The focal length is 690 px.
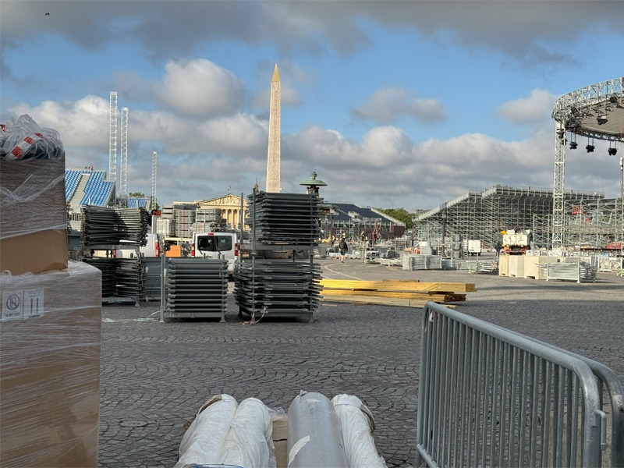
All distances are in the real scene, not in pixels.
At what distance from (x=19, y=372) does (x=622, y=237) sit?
50.4 m

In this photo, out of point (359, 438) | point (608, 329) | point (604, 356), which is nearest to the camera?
point (359, 438)

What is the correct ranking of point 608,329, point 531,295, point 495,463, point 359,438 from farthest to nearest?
point 531,295 > point 608,329 > point 359,438 > point 495,463

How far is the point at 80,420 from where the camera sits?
400 cm

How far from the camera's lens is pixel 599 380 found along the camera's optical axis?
9.09ft

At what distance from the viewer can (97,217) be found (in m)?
16.7

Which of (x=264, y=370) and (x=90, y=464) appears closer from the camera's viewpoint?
(x=90, y=464)

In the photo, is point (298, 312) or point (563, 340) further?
point (298, 312)

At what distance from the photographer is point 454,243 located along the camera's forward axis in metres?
61.5

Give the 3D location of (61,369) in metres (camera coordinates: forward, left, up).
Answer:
(3.85, 1.40, -0.75)

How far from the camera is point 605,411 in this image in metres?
2.77

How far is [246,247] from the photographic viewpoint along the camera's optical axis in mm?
13844

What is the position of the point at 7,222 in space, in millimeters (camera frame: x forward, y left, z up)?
(3811, 1679, 62)

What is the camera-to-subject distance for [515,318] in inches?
586

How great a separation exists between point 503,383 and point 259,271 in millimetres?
10073

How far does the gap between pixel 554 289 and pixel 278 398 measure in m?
20.2

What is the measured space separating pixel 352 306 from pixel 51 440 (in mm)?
13780

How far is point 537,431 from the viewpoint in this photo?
3270 millimetres

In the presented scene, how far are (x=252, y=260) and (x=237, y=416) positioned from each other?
8677 millimetres

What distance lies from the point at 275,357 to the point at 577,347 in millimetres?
4746

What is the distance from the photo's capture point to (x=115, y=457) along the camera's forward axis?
502 centimetres

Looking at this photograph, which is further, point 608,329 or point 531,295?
point 531,295

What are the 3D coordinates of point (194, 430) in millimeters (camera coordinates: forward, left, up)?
(4836, 821, -1378)
